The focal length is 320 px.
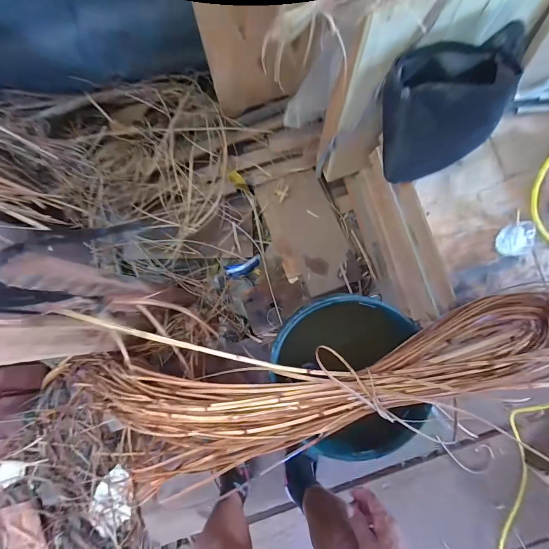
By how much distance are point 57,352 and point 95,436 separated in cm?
47.0

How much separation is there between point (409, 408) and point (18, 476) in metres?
1.238

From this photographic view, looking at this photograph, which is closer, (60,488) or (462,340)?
(462,340)

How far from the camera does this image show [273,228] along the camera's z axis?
3.238 ft

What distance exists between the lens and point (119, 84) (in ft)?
2.661

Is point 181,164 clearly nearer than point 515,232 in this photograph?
No

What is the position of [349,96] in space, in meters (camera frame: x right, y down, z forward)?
(0.128, -0.301, 0.538)

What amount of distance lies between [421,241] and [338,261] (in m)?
0.335

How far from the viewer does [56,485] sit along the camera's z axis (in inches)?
40.59

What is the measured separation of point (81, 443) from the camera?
3.452 feet

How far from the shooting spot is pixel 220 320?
1.034m

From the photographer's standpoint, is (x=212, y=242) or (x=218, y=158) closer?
(x=218, y=158)

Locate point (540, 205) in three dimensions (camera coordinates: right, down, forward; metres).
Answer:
(0.494, -0.129, 0.589)

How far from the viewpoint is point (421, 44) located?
0.459 m

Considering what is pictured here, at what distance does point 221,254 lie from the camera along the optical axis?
101.0 centimetres

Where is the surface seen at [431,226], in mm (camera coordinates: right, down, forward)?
(291, -89, 590)

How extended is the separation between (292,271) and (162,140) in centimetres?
46.2

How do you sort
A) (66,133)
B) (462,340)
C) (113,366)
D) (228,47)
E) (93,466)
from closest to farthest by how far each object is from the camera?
(462,340)
(228,47)
(66,133)
(113,366)
(93,466)

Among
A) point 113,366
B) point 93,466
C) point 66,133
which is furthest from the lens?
point 93,466

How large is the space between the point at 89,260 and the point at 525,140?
1142 mm

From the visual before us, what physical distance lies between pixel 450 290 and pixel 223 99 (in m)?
0.677

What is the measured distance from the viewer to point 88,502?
1.049m

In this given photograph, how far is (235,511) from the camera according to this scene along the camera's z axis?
654 millimetres
